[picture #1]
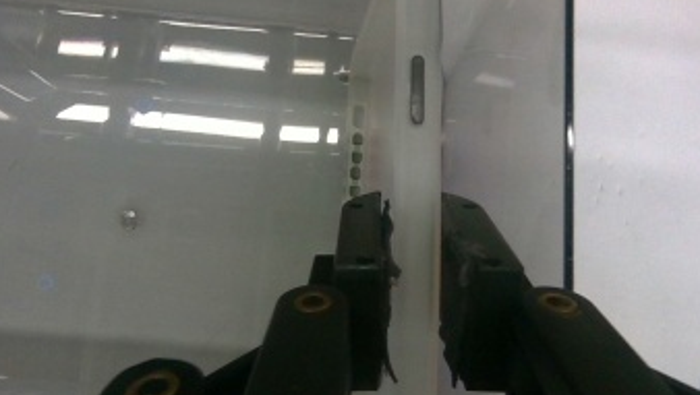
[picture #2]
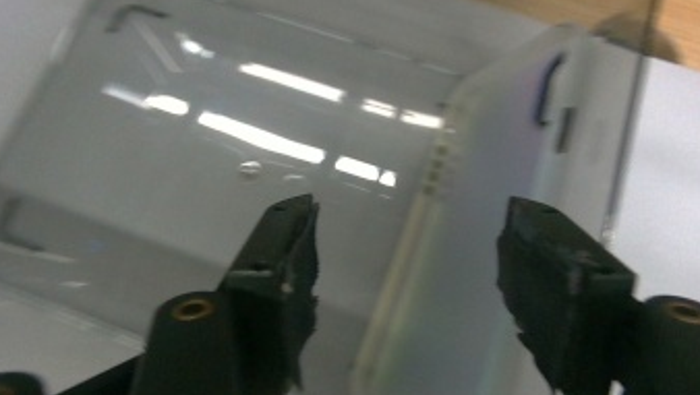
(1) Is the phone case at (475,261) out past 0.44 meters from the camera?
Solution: No
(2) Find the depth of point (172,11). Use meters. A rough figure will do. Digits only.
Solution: 0.23
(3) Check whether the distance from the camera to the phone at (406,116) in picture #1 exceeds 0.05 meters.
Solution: Yes
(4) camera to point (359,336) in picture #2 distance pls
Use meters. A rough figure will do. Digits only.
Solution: 0.19
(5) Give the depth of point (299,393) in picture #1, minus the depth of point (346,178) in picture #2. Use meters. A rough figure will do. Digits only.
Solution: -0.15
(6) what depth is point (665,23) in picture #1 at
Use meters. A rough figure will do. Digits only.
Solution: 0.19
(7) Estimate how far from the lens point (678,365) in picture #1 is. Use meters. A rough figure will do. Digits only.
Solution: 0.16
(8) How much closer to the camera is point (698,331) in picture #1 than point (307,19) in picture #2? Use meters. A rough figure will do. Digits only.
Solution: 0.06
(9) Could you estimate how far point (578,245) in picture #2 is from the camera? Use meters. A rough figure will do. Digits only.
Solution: 0.08
